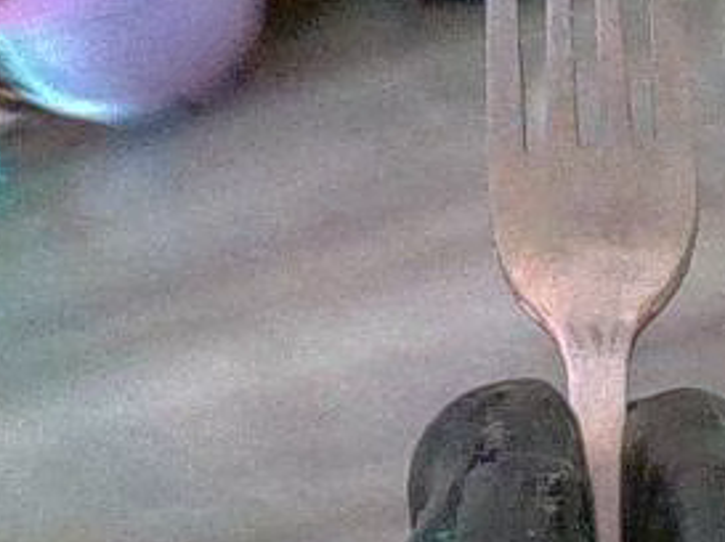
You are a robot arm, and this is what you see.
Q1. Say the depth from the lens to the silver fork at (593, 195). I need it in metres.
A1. 0.116 metres.

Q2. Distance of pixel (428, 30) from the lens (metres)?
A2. 0.512 metres.

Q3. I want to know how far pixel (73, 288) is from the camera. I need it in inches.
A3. 15.6 inches.

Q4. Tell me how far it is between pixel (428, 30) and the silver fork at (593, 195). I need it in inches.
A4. 16.1 inches.

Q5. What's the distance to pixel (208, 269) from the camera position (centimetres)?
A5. 37.0 centimetres.

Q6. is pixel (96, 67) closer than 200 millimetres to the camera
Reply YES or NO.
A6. NO.

